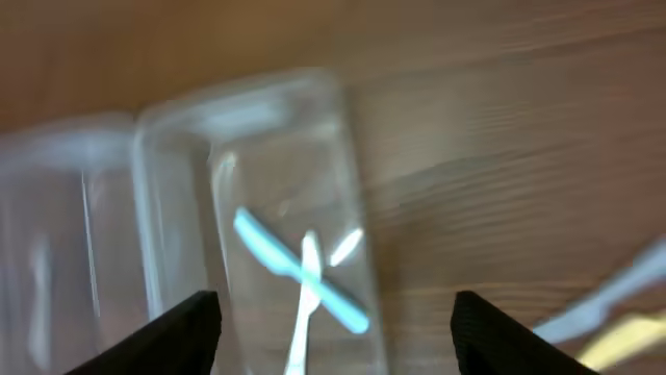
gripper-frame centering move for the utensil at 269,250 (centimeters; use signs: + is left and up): (6.7, -14.2)
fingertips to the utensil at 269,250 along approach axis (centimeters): 22.9
